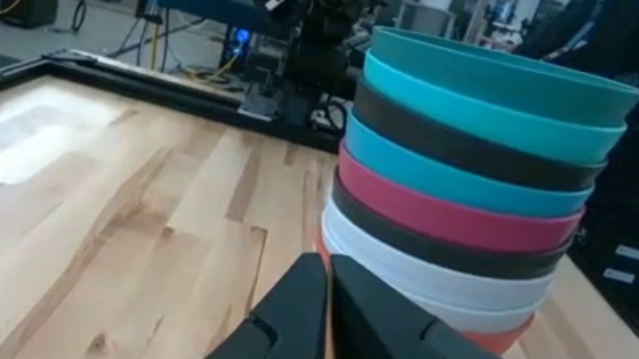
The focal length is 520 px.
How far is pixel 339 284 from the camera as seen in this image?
0.090 meters

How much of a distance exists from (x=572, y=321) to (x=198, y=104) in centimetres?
48.4

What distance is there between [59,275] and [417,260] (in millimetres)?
219

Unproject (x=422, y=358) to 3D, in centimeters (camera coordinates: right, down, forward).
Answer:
(1.2, 2.2, 6.4)

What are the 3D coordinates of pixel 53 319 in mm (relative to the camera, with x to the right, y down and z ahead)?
(-149, 79, 278)

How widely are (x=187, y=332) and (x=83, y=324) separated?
2.32 inches

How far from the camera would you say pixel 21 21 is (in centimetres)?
370.9

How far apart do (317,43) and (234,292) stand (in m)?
0.443

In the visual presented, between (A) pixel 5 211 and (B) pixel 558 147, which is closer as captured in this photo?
(B) pixel 558 147

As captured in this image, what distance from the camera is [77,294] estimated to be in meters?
0.301

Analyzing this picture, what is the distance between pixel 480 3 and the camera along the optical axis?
4396 mm

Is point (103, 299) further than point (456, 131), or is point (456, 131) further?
point (103, 299)

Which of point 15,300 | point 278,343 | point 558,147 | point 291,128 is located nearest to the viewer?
point 278,343

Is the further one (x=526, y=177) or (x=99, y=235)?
(x=99, y=235)

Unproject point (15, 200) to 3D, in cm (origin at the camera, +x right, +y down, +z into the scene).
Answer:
(-22.7, 1.5, 36.8)

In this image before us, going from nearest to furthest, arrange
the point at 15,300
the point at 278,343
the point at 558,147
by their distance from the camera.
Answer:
the point at 278,343 → the point at 558,147 → the point at 15,300

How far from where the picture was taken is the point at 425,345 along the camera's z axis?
2.66 inches

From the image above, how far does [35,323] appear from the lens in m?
0.271

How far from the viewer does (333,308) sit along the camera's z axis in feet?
0.300

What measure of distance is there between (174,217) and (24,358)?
176 mm

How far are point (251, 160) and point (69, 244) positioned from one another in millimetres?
238

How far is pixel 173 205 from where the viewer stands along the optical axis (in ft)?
1.399

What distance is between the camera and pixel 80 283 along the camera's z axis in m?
0.312
